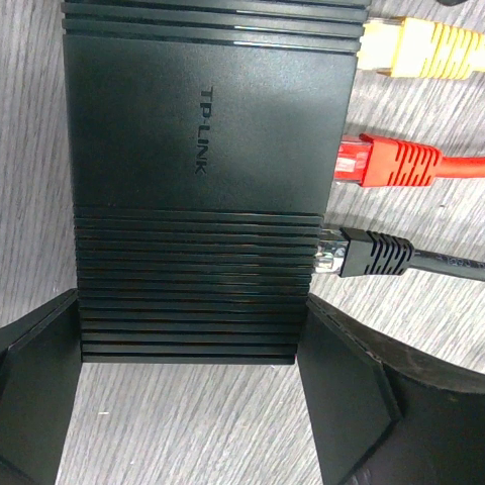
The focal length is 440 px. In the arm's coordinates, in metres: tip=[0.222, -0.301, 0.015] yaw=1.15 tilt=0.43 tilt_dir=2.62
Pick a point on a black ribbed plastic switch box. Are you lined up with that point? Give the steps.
Black ribbed plastic switch box: at (210, 80)
Spot straight below the gripper: (187, 297)
Error right in the picture ≈ 0.004 m
Error up in the picture ≈ 0.072 m
Picture right, in the arm's axes = (cos(yaw), sin(yaw)) = (cos(1.15), sin(1.15)) = (0.408, 0.913)
Picture up, in the arm's axes = (-sin(yaw), cos(yaw)) = (-0.913, 0.408)
Move = error right * picture right + error up * picture up = 0.004 * (0.408, 0.913) + 0.072 * (-0.913, 0.408) = (-0.064, 0.033) m
Goal = tip + move = (0.222, -0.301) + (-0.064, 0.033) = (0.158, -0.268) m
Distance to move = sqrt((-0.064)^2 + 0.033^2) = 0.072 m
Lined up (within 0.02 m)? 0.072 >= 0.02, so no
